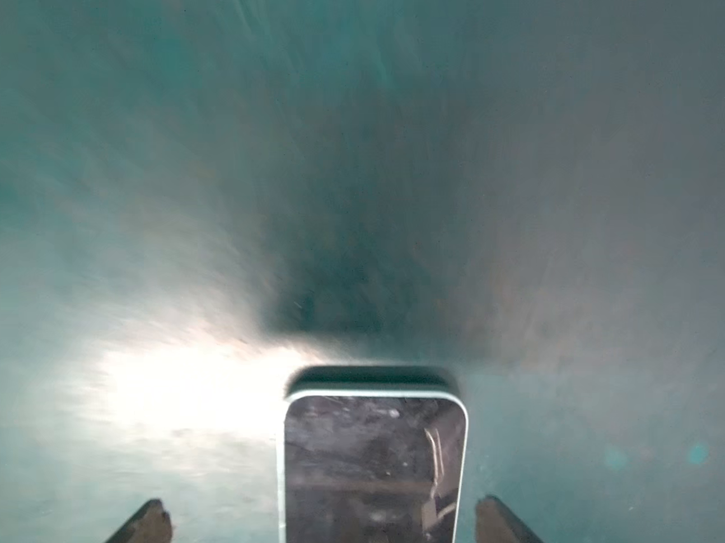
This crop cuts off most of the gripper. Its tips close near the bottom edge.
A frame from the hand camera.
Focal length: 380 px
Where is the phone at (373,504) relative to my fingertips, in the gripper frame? right by 2.2 cm / down by 4.8 cm / forward by 4.0 cm
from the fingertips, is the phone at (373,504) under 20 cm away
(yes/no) yes
